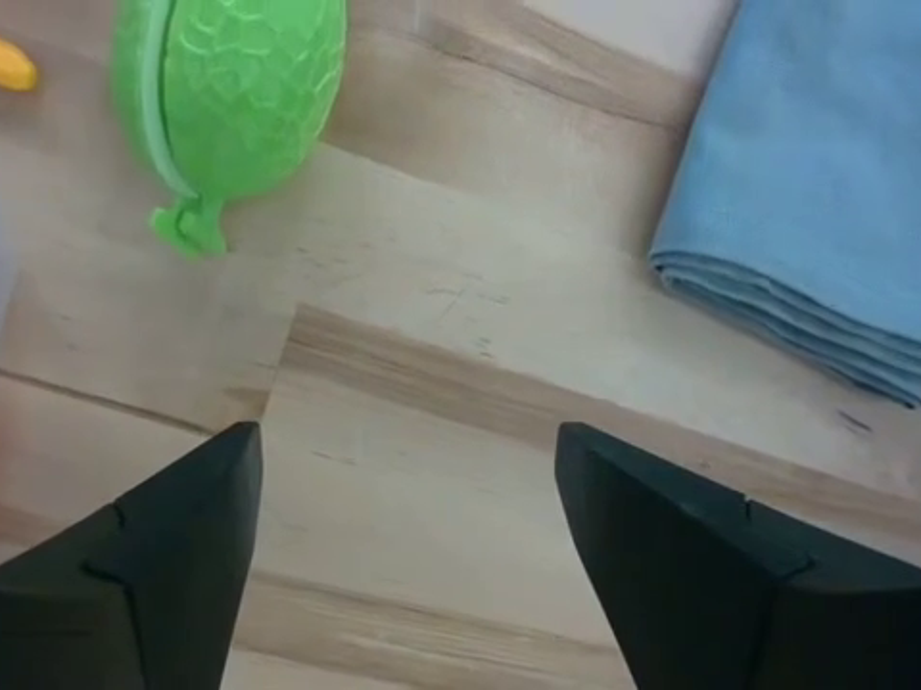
the folded blue-grey cloth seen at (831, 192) horizontal side vs hand	Right
the folded blue-grey cloth depth along approach from fingertips	91 mm
Gripper-view vertical move to the folded blue-grey cloth	Up
